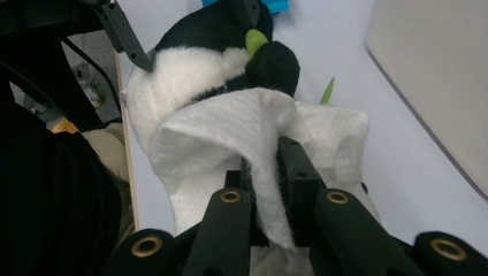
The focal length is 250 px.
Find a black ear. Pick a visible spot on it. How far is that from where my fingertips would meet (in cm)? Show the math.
Where the fingertips would meet: at (263, 152), depth ≈ 11.2 cm
Black ear: at (273, 66), depth ≈ 14.9 cm
Forward = object depth - fingertip depth = 14.9 - 11.2 = 3.7 cm
Right of the fingertips ≈ 0.9 cm
Down from the fingertips ≈ -4.9 cm
Distance = √(forward² + right² + down²) = √(3.7² + 0.9² + (-4.9)²) = 6.2 cm
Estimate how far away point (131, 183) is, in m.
0.28
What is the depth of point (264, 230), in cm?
7.8
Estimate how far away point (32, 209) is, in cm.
28.6
